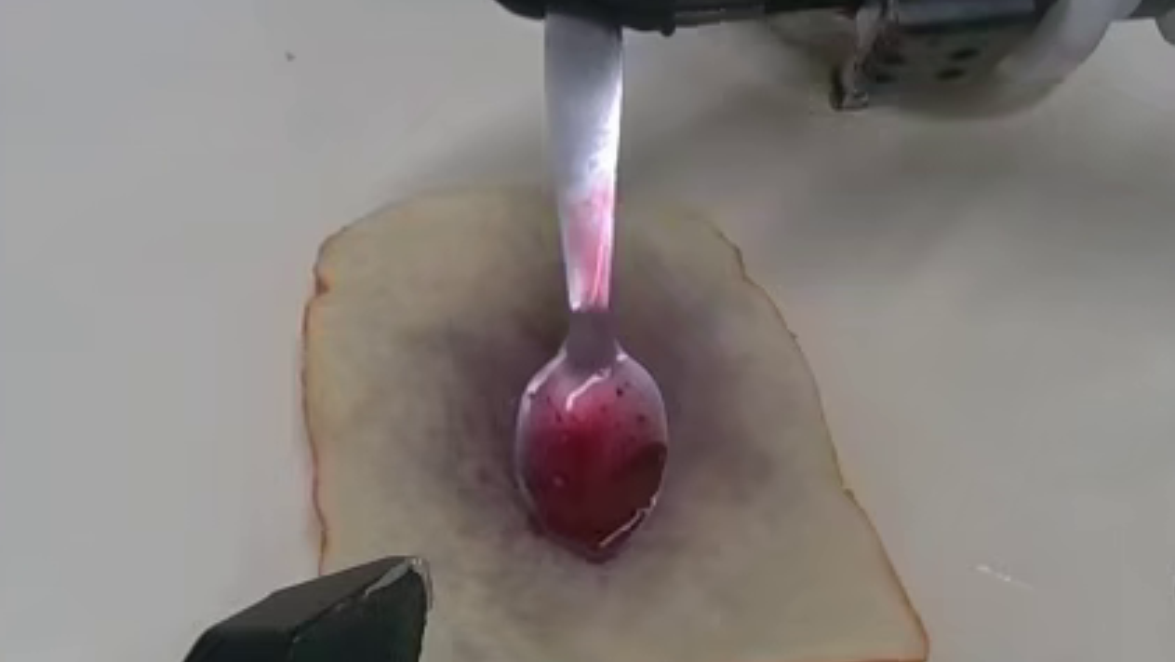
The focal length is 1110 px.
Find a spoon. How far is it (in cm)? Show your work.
Location: (593, 445)
Endpoints: (590, 20), (590, 560)
Apparent size = 560 - 20 = 540 px
Physical size ≈ 9.8 cm
Depth = focal length × physical size / apparent size = 1110 × 9.8 / 540 = 20.1 cm
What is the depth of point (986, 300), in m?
0.287
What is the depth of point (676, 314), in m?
0.239
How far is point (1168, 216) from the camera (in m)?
0.328
